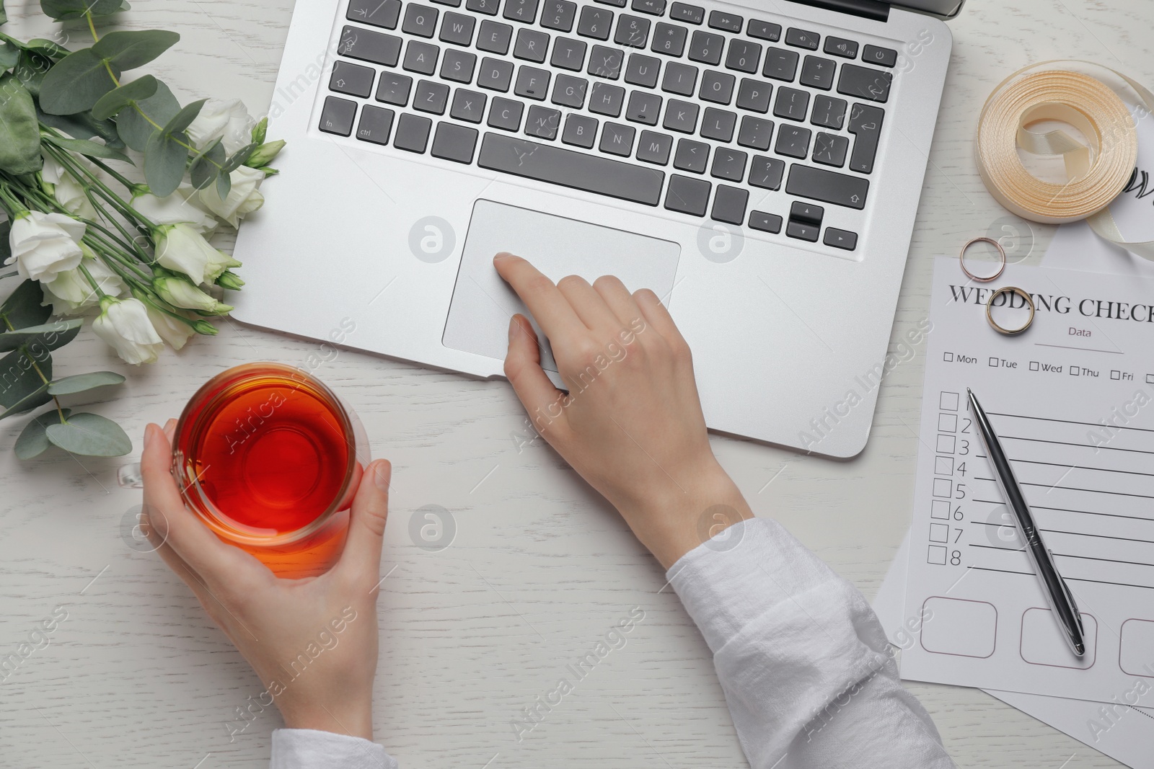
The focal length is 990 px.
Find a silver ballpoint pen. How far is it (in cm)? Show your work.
Location: (1031, 532)
Edge pixels: (966, 388), (1084, 653)
Size in pixels = √((1084 - 966)² + (653 - 388)²) = 290 px
True size ≈ 14.2 cm
Depth = focal length × true size / size in pixels = 990 × 14.2 / 290 = 48.5 cm
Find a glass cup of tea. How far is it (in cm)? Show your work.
Location: (269, 455)
Edge pixels: (184, 411), (352, 499)
Size in pixels = √((352 - 184)² + (499 - 411)²) = 190 px
True size ≈ 8.5 cm
Depth = focal length × true size / size in pixels = 990 × 8.5 / 190 = 44.3 cm
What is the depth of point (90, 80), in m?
0.444
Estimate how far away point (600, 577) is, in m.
0.485
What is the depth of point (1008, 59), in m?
0.514
